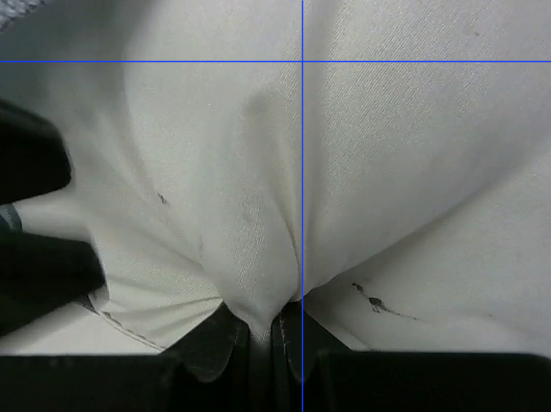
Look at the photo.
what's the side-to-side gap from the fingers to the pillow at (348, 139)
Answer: right 1.0 inches
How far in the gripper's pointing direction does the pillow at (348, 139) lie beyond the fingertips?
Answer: ~0.6 inches
